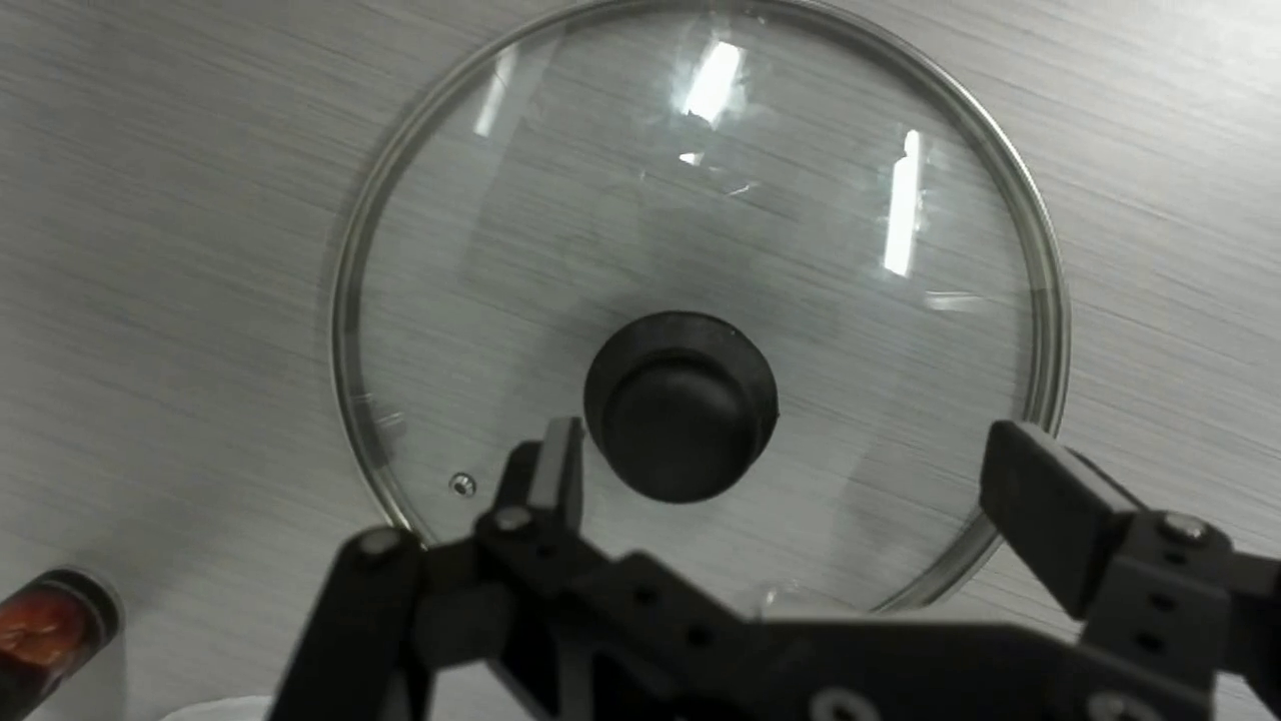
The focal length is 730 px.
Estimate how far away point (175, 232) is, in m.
0.27
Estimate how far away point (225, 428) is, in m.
0.29
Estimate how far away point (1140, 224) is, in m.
0.24
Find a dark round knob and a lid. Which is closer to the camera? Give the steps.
Dark round knob: pixel (683, 394), depth ≈ 20.7 cm
Lid: pixel (701, 236), depth ≈ 24.8 cm
Comparison: 20.7 < 24.8
Answer: dark round knob
